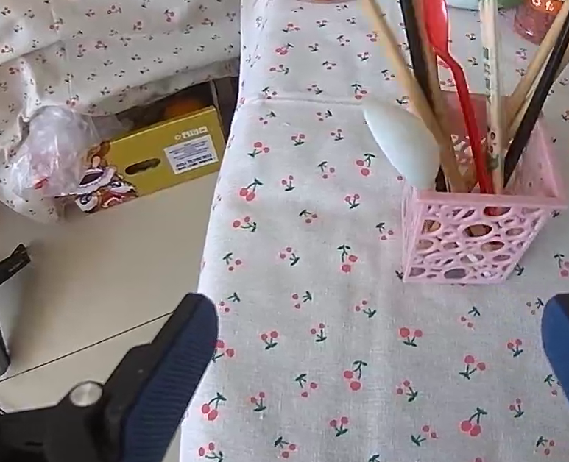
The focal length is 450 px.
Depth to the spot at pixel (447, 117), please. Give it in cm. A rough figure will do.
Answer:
That's 22 centimeters.
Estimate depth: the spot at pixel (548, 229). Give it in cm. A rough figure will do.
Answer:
That's 28 centimeters.
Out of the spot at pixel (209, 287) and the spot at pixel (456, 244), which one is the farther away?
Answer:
The spot at pixel (209, 287) is more distant.
